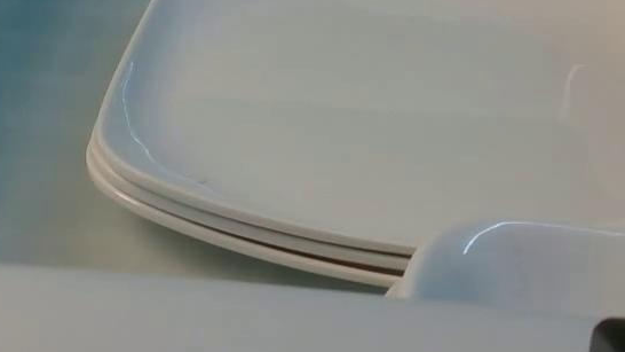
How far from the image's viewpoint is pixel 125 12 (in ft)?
1.76

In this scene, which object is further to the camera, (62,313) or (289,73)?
(289,73)

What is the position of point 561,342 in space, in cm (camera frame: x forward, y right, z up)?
(14.7, 3.5, -2.3)

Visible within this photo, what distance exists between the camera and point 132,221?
382mm

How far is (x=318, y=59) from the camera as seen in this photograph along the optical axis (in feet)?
1.50

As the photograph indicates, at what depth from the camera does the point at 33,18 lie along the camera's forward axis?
0.52 meters

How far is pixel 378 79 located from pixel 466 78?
3.9 centimetres

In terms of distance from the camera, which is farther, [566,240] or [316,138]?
[316,138]

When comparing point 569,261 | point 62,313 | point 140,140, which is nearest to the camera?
point 62,313

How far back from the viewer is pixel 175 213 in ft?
1.13

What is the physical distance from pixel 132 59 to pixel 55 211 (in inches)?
3.03

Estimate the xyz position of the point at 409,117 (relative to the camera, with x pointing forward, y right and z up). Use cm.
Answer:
(42.2, 3.9, 2.4)

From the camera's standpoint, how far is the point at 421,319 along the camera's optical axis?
15.0cm

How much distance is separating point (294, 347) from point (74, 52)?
376 millimetres

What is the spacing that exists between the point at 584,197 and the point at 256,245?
0.414 ft

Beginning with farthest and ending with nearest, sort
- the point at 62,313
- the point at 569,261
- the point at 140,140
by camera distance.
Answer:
the point at 140,140 → the point at 569,261 → the point at 62,313

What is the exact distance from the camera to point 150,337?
0.14 m

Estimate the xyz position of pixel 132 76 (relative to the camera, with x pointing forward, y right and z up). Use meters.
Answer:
(0.416, -0.073, 0.041)

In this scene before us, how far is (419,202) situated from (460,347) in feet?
0.74

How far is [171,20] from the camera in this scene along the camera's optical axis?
1.527 feet

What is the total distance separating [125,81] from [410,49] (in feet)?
0.45

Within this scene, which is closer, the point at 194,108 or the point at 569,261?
the point at 569,261

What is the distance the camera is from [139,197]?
34.8 centimetres
